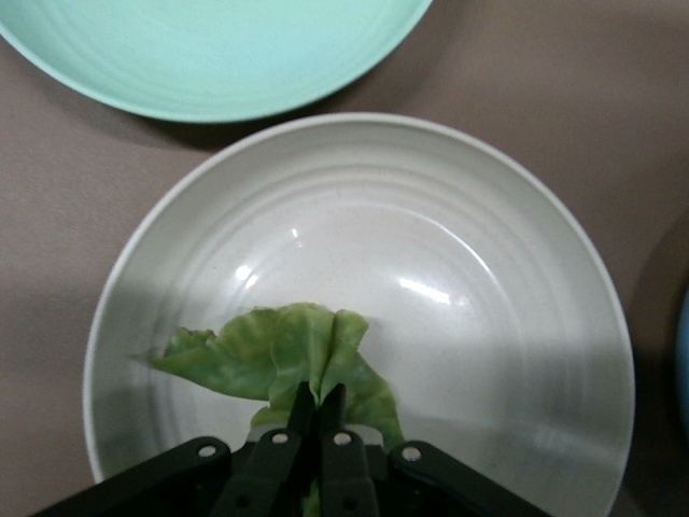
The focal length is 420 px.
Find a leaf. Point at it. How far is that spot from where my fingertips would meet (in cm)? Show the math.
Where the fingertips would meet: at (321, 421), depth ≈ 16.4 cm
Leaf: at (280, 355), depth ≈ 15.2 cm
Forward = object depth − fingertip depth = 15.2 − 16.4 = -1.2 cm
Right of the fingertips ≈ -1.4 cm
Down from the fingertips ≈ -2.8 cm
Total distance = √(forward² + right² + down²) = √((-1.2)² + (-1.4)² + (-2.8)²) = 3.4 cm
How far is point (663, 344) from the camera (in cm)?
17.7
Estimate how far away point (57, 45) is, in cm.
15.8
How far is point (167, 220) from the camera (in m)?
0.162
